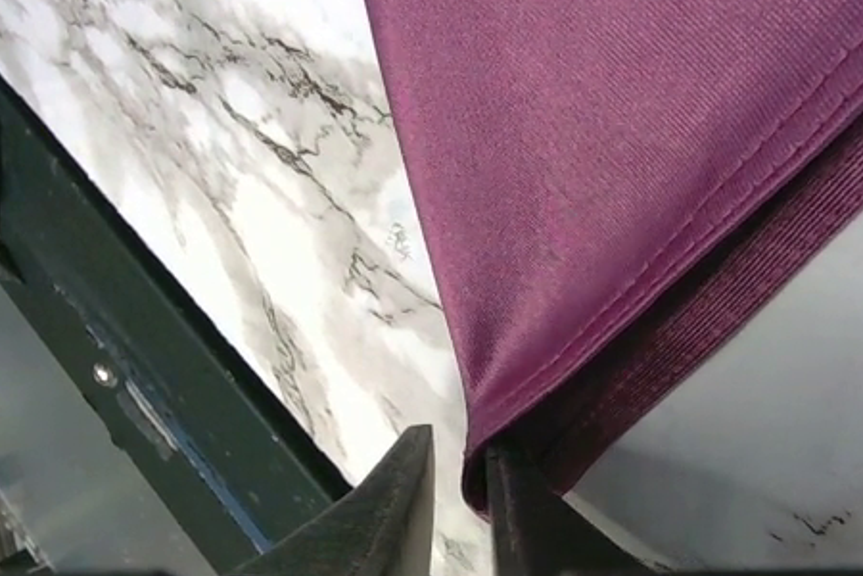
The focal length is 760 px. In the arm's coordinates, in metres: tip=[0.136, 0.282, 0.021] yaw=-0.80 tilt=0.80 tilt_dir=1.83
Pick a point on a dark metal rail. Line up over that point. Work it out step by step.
Dark metal rail: pixel (102, 323)
Where the gripper would land: (459, 443)
Error right in the picture ≈ -0.197 m
Error up in the picture ≈ -0.044 m (measured parallel to the ground, though from here the point appears above the landing spot)
Picture right, in the arm's axes = (cos(yaw), sin(yaw)) = (cos(-0.80), sin(-0.80)) = (0.697, -0.717)
Picture up, in the arm's axes = (-sin(yaw), cos(yaw)) = (0.717, 0.697)
Move = error right · picture right + error up · picture up = -0.197 · (0.697, -0.717) + (-0.044) · (0.717, 0.697) = (-0.169, 0.111) m
Goal = tip + move = (0.136, 0.282) + (-0.169, 0.111) = (-0.033, 0.393) m
Length of the move = √((-0.169)² + 0.111²) = 0.202 m
Lined up before moving (within 0.02 m)? 0.202 ≥ 0.02, so no
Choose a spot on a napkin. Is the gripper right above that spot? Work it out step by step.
Napkin: pixel (639, 129)
Where the gripper would land: (459, 443)
Error right in the picture ≈ 0.031 m
Error up in the picture ≈ 0.065 m
Picture right, in the arm's axes = (cos(yaw), sin(yaw)) = (cos(-0.80), sin(-0.80)) = (0.697, -0.717)
Picture up, in the arm's axes = (-sin(yaw), cos(yaw)) = (0.717, 0.697)
Move = error right · picture right + error up · picture up = 0.031 · (0.697, -0.717) + 0.065 · (0.717, 0.697) = (0.068, 0.023) m
Goal = tip + move = (0.136, 0.282) + (0.068, 0.023) = (0.204, 0.305) m
Length of the move = √(0.068² + 0.023²) = 0.072 m
Lined up (within 0.02 m)? 0.072 ≥ 0.02, so no
